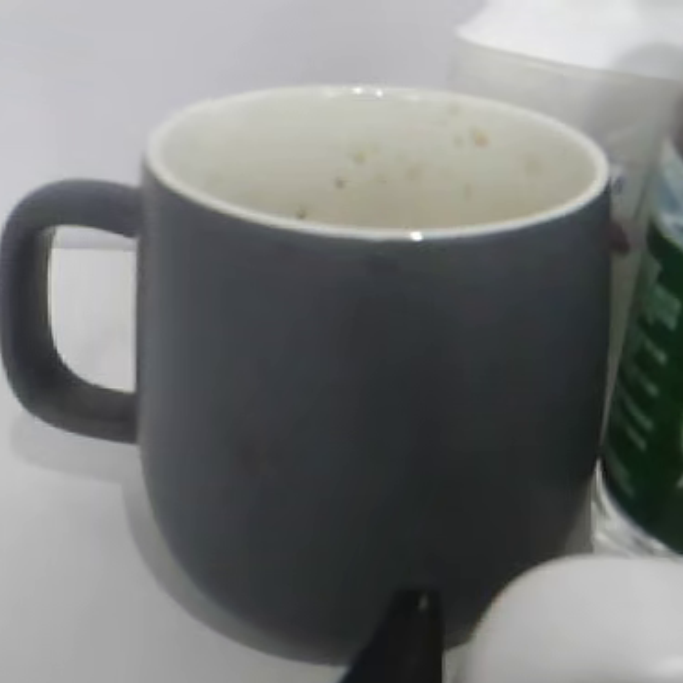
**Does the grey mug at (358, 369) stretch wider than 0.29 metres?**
No.

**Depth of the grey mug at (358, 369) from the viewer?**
0.129 metres.

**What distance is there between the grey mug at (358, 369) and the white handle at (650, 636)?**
0.066 metres.

